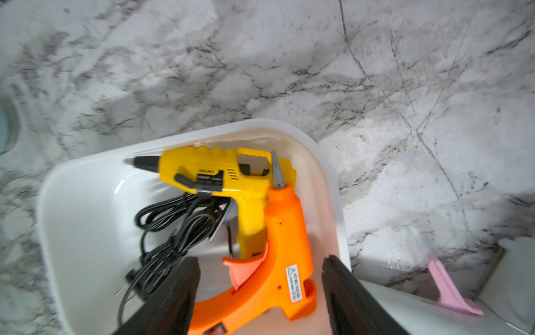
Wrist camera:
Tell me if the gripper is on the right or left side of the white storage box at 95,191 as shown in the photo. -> Right.
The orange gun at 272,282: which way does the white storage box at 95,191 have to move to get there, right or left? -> Right.
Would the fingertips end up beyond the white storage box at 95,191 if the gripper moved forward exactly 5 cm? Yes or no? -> No.
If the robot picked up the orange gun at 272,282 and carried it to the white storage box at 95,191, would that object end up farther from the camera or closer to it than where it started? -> Farther.
